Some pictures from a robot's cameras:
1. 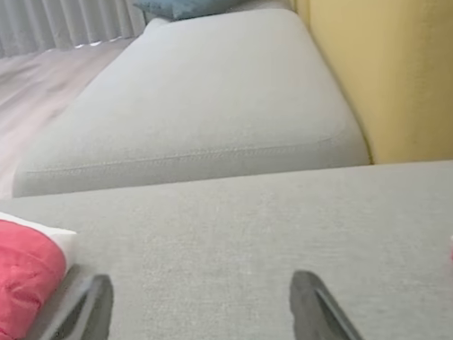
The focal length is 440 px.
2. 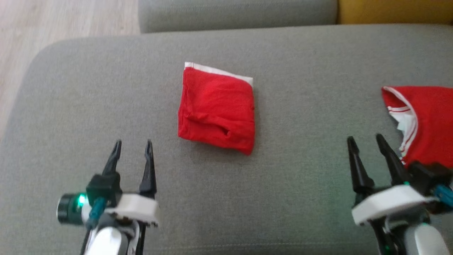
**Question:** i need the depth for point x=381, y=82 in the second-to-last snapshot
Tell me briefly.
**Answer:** Roughly 634 mm from the viewpoint.

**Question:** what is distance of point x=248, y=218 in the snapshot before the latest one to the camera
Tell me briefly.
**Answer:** Depth: 383 mm.

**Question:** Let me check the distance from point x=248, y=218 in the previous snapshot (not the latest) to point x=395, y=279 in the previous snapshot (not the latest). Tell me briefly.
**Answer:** Roughly 135 mm in a straight line.

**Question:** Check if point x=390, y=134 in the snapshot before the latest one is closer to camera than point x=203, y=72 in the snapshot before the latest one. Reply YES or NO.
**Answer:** YES

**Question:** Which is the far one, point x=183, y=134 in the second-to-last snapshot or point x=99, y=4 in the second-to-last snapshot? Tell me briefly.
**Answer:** point x=99, y=4 in the second-to-last snapshot

